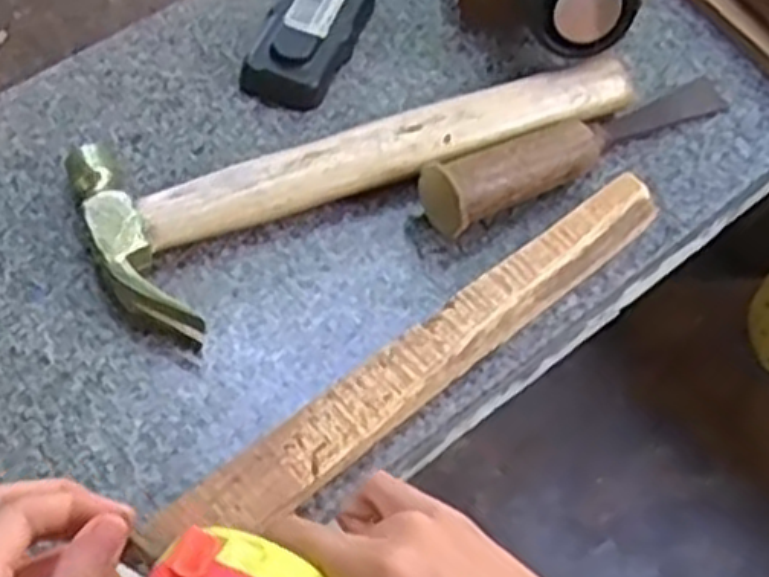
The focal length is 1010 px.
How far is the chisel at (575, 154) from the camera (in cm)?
56.4
